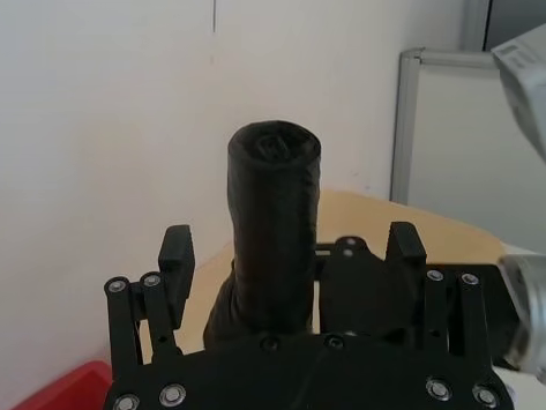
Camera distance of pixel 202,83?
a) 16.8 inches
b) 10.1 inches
a) 16.8 inches
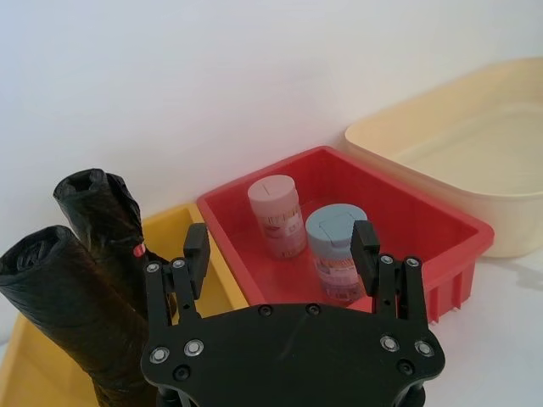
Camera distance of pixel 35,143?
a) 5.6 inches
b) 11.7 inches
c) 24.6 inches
b) 11.7 inches
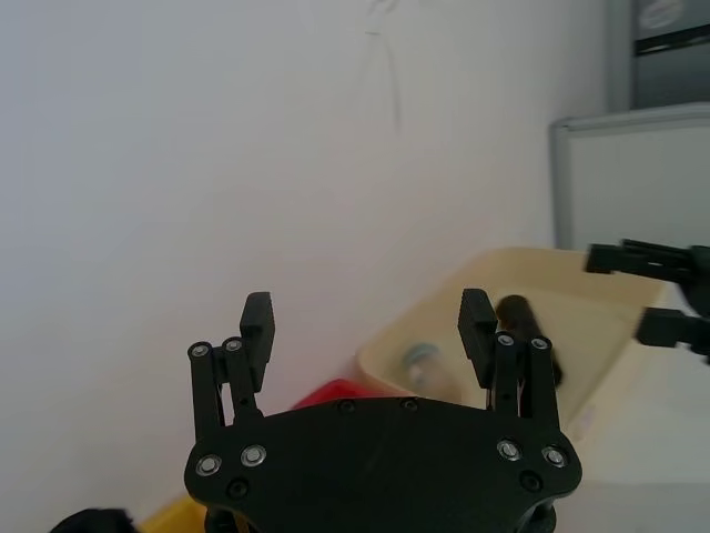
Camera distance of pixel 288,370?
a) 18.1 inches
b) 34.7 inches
a) 18.1 inches
